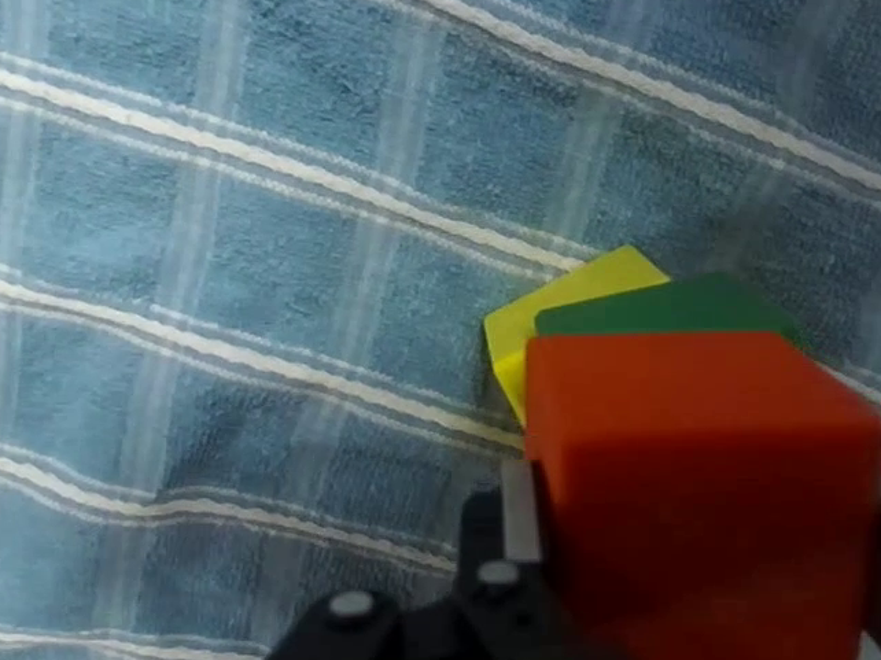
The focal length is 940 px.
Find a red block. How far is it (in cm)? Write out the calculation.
Location: (718, 530)
Endpoints: (549, 521), (879, 513)
Apparent size = sqrt((879 - 549)^2 + (521 - 513)^2) = 330 px
Real size: about 5.0 cm
Distance from the camera = focal length * real size / apparent size = 940 * 5.0 / 330 = 14.2 cm
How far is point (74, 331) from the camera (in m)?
0.274
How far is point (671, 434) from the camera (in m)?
0.137
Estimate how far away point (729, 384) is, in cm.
15.5
